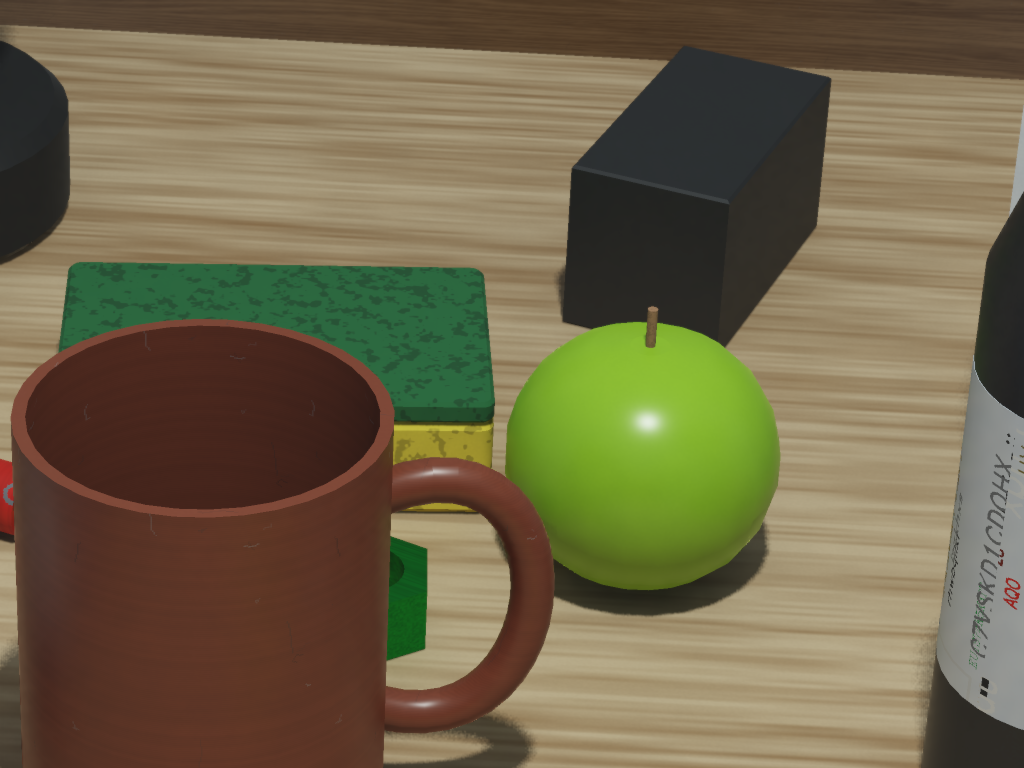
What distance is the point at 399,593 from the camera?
838 mm

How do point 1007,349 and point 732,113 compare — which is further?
point 732,113

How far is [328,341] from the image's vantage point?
90.7 centimetres

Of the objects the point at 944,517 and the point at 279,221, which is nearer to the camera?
the point at 944,517

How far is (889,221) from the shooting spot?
3.446 feet

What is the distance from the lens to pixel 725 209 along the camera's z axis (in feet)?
3.119

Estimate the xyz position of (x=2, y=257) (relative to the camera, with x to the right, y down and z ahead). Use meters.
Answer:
(-0.145, -0.036, 1.002)

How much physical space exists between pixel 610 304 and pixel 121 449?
0.760ft

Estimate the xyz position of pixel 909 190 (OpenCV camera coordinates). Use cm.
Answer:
(12.1, -5.9, 106.9)

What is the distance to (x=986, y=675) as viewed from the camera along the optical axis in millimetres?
764

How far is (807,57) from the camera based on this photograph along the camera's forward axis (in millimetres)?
2720

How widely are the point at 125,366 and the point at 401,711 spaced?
9.8 centimetres

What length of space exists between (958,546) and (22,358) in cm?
30.5

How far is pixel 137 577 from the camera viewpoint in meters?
0.715

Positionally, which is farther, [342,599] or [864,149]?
[864,149]

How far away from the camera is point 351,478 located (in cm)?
72.1

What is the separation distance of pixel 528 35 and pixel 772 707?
1930mm
